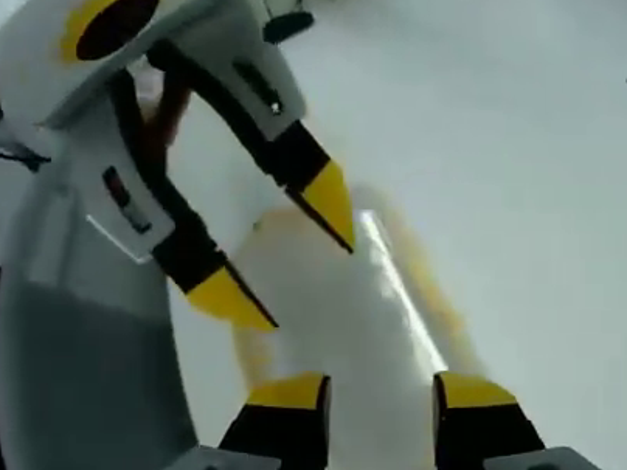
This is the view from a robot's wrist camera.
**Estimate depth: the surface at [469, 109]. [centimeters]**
29.2 centimetres.

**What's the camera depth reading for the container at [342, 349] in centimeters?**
23.4 centimetres.

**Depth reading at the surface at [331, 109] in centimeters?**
36.0 centimetres.

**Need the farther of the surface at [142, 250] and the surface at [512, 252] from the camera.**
The surface at [512, 252].

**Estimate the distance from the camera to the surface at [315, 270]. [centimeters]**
27.2 centimetres.

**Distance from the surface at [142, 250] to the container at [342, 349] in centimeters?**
16.6 centimetres.

